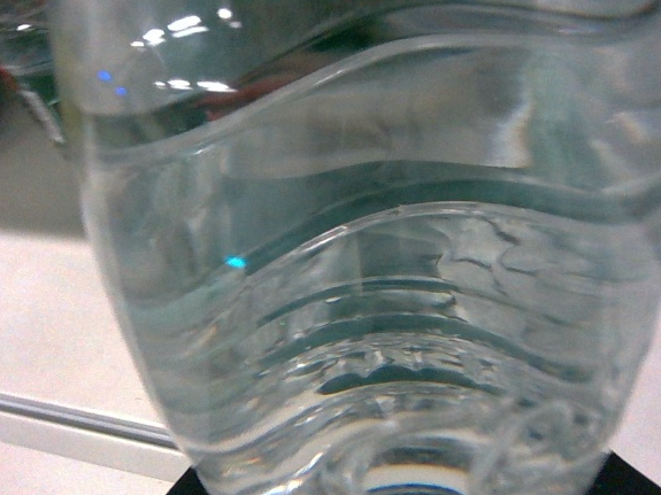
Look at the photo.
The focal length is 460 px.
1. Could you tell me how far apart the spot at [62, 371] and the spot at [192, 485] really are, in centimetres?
22.4 centimetres
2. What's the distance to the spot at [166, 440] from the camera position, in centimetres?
22.9 centimetres
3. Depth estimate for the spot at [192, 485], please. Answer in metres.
0.078 metres
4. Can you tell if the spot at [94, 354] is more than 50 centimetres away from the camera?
no
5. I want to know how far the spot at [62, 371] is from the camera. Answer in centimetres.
25.9 centimetres
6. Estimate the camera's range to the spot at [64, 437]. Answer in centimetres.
24.5 centimetres
